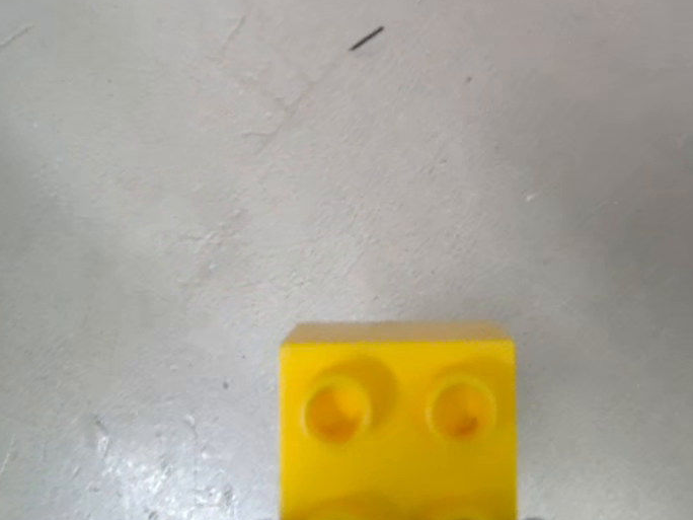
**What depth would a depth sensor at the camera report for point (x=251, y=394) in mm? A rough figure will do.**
203 millimeters

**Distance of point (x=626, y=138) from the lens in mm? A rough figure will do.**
185 millimeters

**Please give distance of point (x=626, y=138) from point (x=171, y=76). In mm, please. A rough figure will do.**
133 millimeters

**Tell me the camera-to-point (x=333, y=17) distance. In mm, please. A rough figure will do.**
196 millimeters

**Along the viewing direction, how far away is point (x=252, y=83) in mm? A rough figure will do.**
200 millimeters

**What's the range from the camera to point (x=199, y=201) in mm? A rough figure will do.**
203 millimeters

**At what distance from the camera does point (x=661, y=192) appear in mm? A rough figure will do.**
184 millimeters

